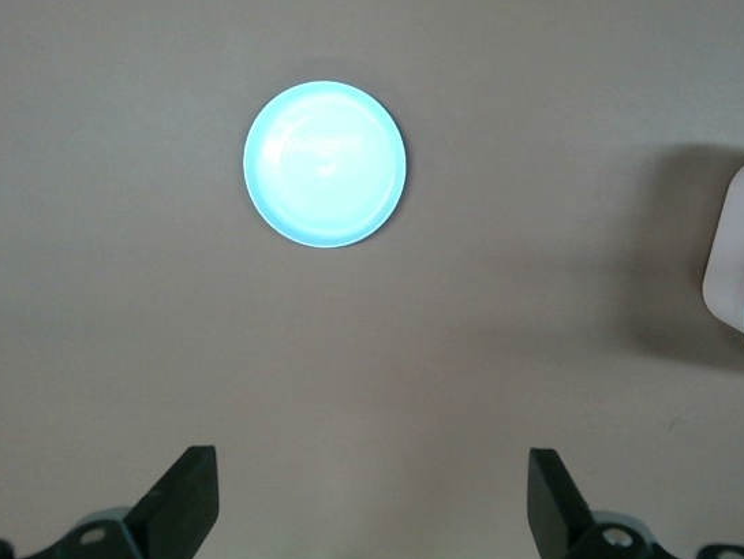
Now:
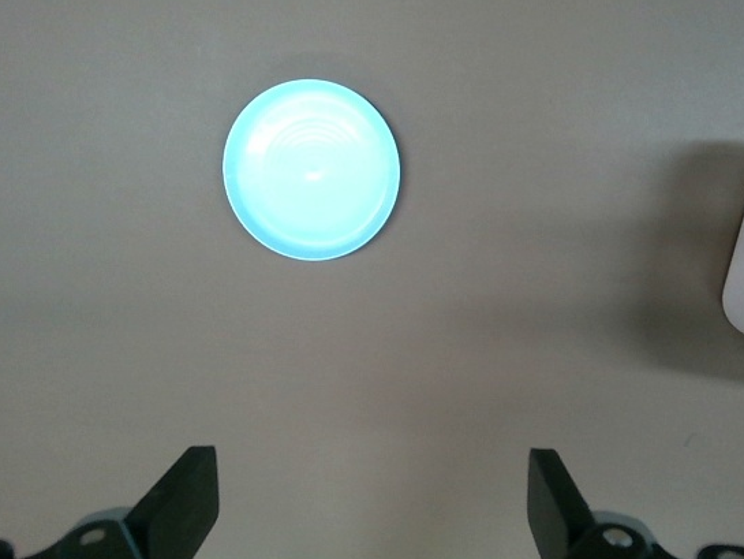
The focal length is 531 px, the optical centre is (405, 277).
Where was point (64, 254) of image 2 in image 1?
[93, 240]
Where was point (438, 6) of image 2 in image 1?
[443, 17]
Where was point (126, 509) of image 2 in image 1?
on the gripper
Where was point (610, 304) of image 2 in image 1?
[599, 292]
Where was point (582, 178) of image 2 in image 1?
[573, 175]
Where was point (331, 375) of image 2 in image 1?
[338, 356]
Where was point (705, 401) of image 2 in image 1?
[687, 386]
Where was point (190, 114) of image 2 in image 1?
[214, 111]
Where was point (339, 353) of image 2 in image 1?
[346, 336]
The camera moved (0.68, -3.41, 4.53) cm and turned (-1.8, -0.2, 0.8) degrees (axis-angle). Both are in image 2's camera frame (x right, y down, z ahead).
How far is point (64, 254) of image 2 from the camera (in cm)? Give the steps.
Match in image 1: (93, 240)
Lens distortion: small
Corrected for the turn = (93, 240) rotated by (1.8, 0.2, -0.8) degrees = (94, 228)
Disparity in x = 94 - 64 = 30 px
Pixels from centre = 94 - 405 = -311 px
Depth = (focal length · move right - pixels from centre · move ahead) / disparity = (531 · 0.68 - (-311) · 4.53) / 30 = (361.08 - (-1408.83)) / 30 = 1769.91 / 30 = 59.0 cm
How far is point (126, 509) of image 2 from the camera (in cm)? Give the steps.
Match in image 1: it moves with the camera, so can't triangulate
Estimated depth ≈ 65.0 cm
